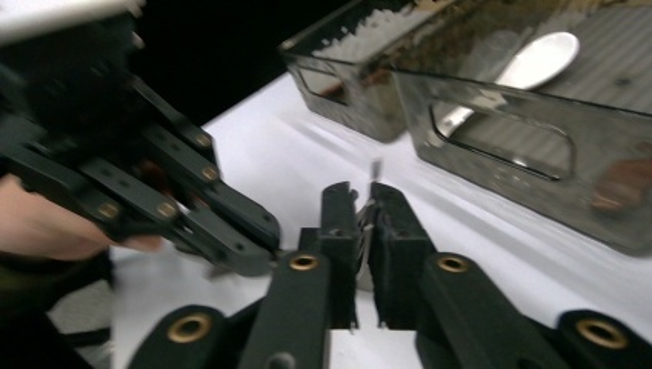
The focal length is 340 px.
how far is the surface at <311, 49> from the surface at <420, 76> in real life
~217 millimetres.
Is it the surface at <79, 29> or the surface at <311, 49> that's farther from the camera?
The surface at <311, 49>.
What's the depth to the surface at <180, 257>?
~289 millimetres.
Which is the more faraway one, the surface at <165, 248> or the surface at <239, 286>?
The surface at <165, 248>.
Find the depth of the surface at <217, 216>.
~155 millimetres.
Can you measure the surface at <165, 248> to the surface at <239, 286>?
~114 millimetres.
